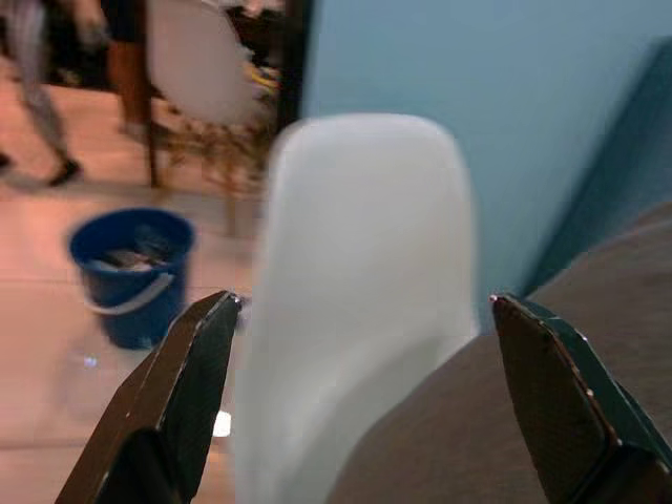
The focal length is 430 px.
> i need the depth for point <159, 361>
8 centimeters
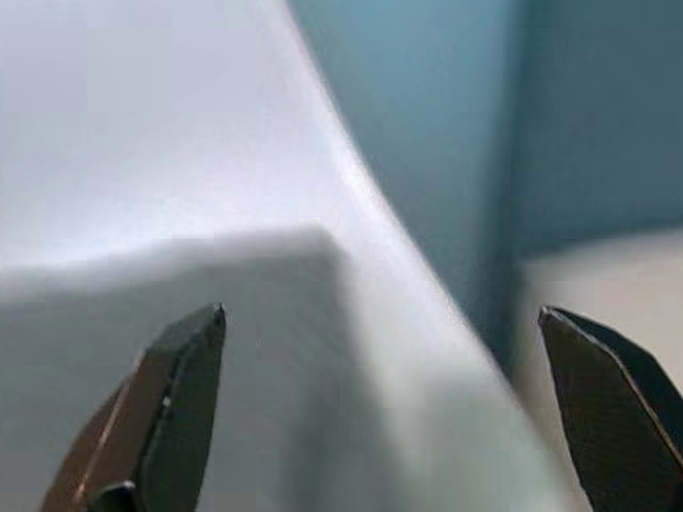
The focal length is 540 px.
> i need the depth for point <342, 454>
24 centimeters
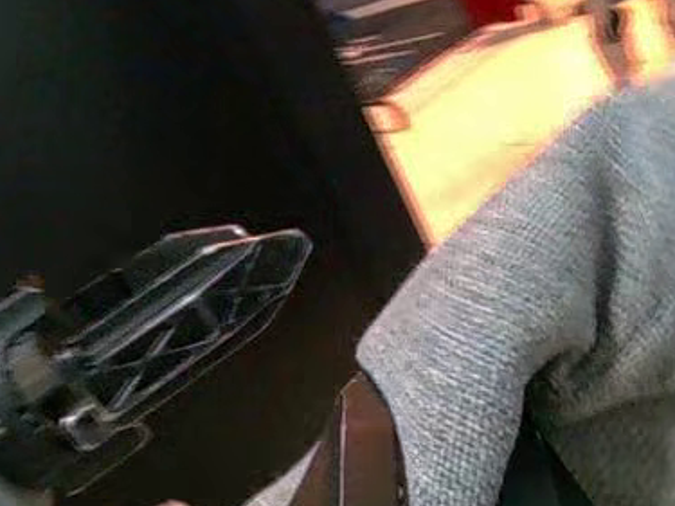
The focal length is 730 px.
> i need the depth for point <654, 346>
8 centimeters
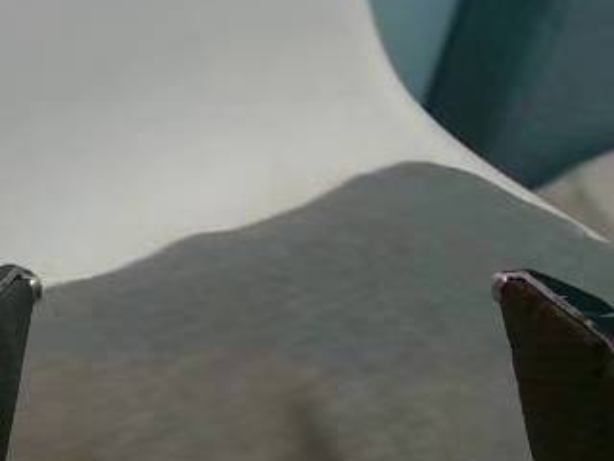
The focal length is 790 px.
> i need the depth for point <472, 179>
42 centimeters
